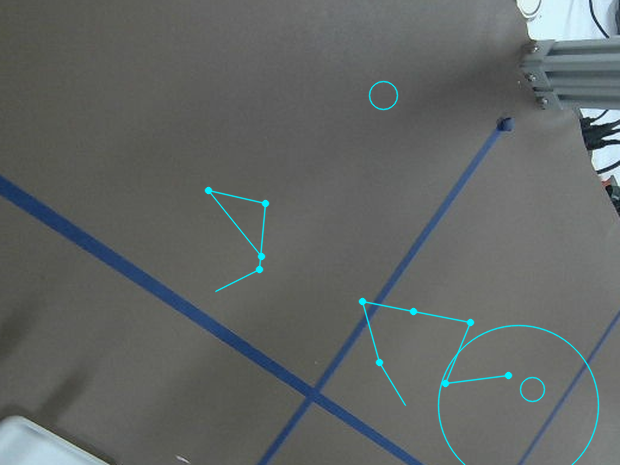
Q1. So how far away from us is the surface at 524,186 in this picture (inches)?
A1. 23.7 inches

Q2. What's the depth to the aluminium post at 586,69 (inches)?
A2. 19.9 inches

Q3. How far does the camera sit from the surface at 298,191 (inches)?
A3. 17.6 inches

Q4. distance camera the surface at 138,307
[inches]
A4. 15.4 inches

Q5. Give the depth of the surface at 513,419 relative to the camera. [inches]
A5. 27.2 inches

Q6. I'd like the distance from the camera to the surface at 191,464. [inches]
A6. 17.5 inches

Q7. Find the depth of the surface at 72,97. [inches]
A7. 13.4 inches

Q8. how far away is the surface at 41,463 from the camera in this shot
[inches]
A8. 14.7 inches

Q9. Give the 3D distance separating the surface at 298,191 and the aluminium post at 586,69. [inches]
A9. 11.2 inches

